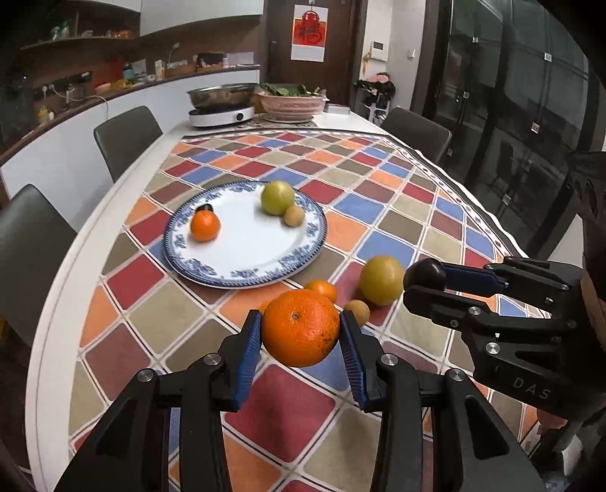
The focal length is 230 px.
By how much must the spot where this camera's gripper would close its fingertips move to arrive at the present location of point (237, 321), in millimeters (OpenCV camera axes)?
(-61, 27, 84)

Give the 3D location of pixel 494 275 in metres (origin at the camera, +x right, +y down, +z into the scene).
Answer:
(0.129, 0.012, 0.114)

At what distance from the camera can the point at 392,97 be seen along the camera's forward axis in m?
1.71

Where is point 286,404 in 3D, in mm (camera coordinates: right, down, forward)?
(-11, 120, 163)

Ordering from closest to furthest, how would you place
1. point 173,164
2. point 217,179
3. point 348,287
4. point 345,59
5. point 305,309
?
point 305,309 < point 348,287 < point 217,179 < point 173,164 < point 345,59

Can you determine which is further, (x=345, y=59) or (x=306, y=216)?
(x=345, y=59)

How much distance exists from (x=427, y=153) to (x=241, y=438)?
890 millimetres

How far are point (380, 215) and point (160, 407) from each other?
0.37 m

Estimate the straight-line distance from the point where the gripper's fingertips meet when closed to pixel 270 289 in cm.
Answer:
11.7

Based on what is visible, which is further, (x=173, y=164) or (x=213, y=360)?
(x=173, y=164)

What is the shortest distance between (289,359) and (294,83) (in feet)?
8.36

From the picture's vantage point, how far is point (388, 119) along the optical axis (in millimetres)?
846

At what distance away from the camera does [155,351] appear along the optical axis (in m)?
0.18

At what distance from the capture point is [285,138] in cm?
60.2

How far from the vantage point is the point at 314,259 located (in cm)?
27.9

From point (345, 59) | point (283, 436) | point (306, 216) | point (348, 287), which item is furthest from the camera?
point (345, 59)

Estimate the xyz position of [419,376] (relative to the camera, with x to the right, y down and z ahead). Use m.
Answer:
(0.046, 0.046, 0.073)

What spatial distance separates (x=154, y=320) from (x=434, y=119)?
7.180 ft

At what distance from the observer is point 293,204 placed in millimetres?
323

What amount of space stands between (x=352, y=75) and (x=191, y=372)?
2.61 metres

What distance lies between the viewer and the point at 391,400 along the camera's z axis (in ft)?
0.20

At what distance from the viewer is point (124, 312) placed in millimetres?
203

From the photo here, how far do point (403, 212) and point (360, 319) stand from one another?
24.4cm

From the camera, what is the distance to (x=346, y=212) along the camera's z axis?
13.89 inches

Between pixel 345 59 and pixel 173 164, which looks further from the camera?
pixel 345 59

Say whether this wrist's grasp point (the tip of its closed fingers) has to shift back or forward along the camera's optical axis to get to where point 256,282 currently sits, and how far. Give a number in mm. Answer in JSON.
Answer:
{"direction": "forward", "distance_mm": 102}

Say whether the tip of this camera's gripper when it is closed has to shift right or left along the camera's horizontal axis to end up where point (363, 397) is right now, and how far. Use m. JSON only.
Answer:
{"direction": "right", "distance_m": 0.022}
